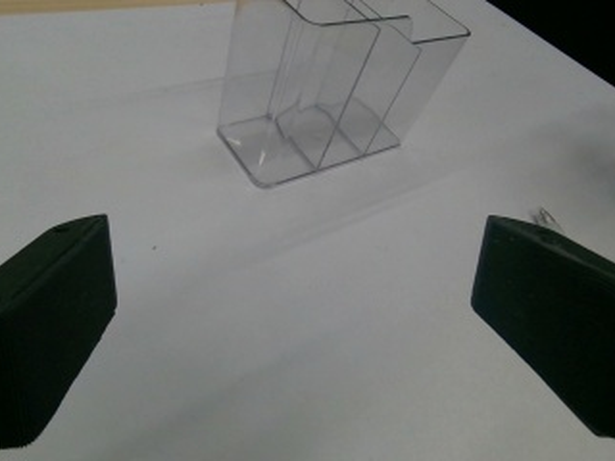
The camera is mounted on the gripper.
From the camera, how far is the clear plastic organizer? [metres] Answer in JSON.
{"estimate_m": 0.197}
